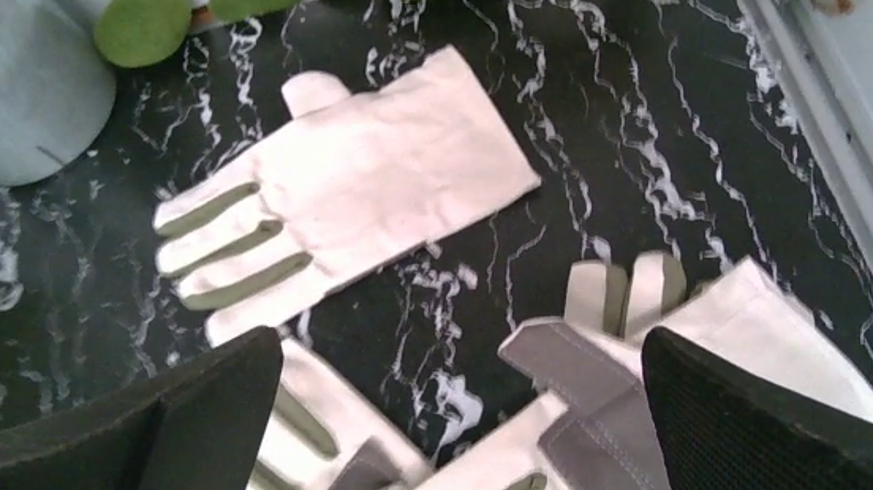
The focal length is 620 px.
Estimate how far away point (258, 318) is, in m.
0.405
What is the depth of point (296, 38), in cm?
50.3
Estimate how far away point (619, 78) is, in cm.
44.1
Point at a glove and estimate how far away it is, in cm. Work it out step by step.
Location: (381, 173)
Opposite edges: (160, 267), (488, 96)
Size in pixels = sqrt((488 - 160)^2 + (267 - 96)^2) = 370 px
Real size: about 25.6 cm
Depth = focal length * real size / size in pixels = 620 * 25.6 / 370 = 42.9 cm
